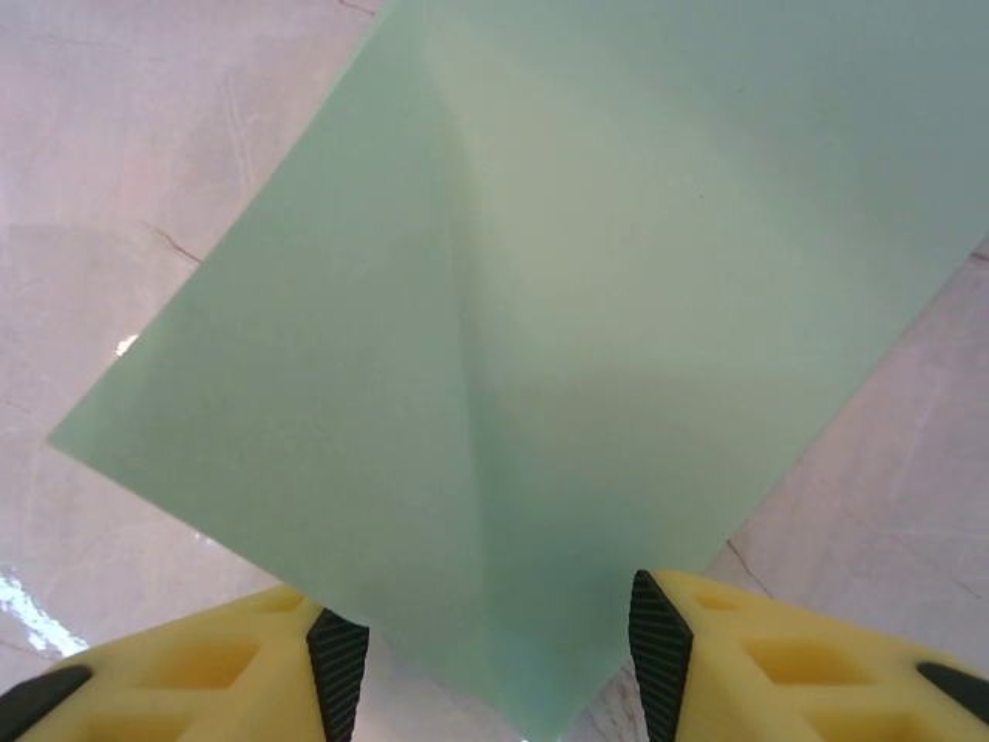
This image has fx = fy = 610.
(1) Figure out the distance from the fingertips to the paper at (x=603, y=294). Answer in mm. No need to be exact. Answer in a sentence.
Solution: The fingertips are 51 mm from the paper.
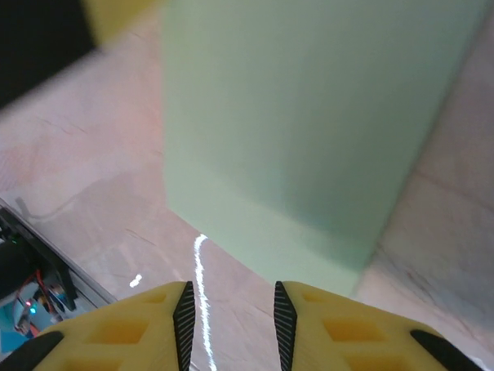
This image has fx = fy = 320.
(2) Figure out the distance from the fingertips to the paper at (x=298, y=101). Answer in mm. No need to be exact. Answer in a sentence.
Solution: The fingertips are 60 mm from the paper at (x=298, y=101).
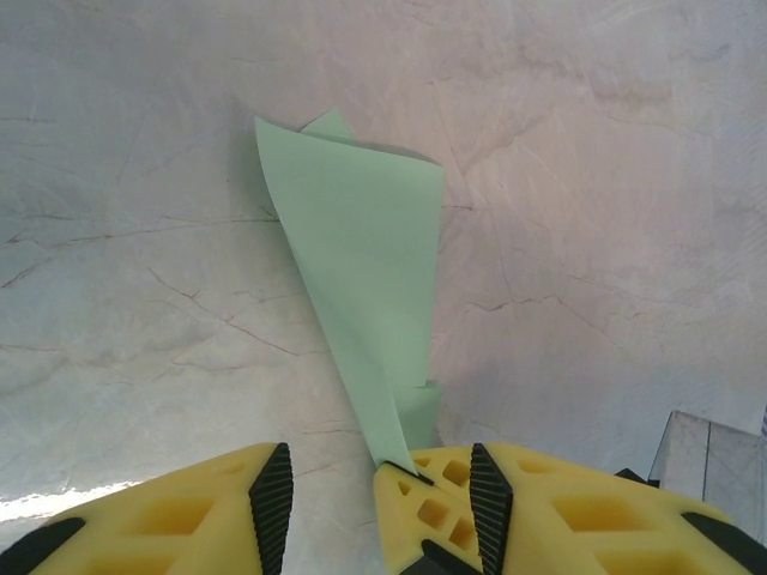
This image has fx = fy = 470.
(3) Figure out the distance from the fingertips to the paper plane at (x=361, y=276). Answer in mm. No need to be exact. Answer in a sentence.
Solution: The fingertips are 108 mm from the paper plane at (x=361, y=276).
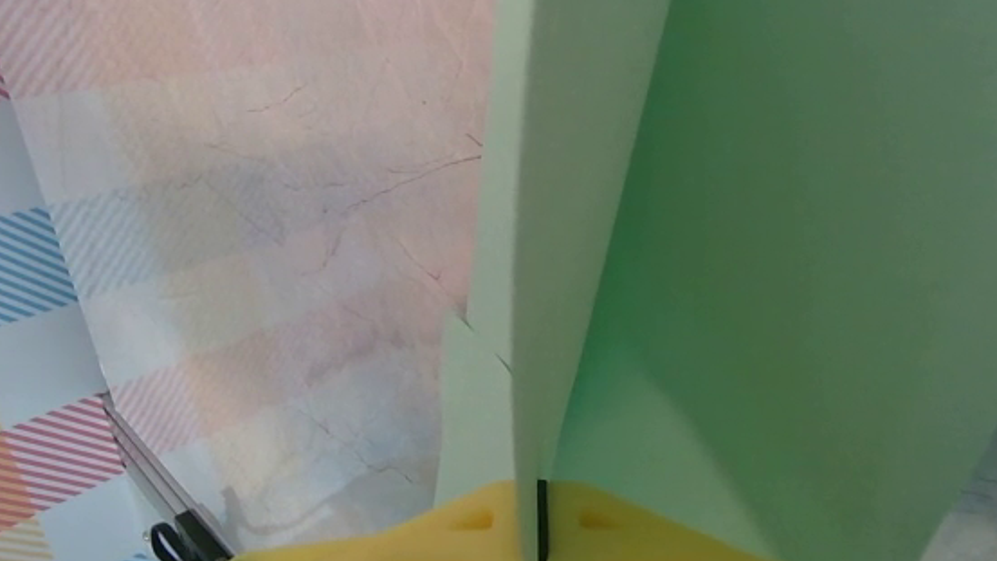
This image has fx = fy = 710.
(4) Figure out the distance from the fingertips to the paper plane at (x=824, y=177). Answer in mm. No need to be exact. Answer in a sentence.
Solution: The fingertips are 57 mm from the paper plane at (x=824, y=177).
